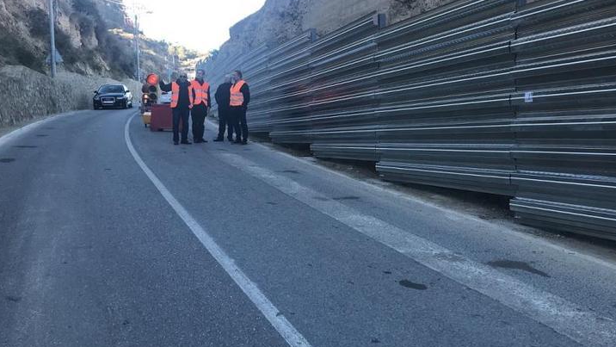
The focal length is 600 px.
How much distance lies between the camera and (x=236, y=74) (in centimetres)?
1677

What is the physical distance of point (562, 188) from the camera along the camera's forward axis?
6733 mm

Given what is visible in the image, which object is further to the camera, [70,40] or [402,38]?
[70,40]

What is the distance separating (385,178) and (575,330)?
687 centimetres

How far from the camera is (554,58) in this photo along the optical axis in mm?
6859

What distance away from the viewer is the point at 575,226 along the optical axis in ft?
21.7

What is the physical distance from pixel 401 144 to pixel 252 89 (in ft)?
38.6

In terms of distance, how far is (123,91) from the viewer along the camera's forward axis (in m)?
35.7

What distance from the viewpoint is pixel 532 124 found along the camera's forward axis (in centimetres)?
722

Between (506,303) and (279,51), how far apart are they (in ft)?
46.2

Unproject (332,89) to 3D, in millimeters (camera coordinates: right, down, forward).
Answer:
(550, -1858, 13302)

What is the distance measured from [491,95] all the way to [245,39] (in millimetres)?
26275

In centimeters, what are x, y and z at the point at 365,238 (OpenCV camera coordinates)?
(64, 72, 659)

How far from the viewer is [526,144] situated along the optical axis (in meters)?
7.37

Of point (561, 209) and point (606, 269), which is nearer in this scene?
point (606, 269)

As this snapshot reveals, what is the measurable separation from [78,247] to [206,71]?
3784cm

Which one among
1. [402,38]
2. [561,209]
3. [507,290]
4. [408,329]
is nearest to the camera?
[408,329]

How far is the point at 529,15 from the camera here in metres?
7.25

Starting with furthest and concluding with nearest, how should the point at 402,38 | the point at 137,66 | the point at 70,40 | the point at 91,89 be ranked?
the point at 137,66, the point at 70,40, the point at 91,89, the point at 402,38

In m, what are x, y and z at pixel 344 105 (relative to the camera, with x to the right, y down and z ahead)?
(0.78, -1.44, 12.64)

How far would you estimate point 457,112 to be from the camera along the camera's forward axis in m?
8.76

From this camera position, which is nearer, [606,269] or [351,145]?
[606,269]

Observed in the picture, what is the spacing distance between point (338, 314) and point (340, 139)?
339 inches
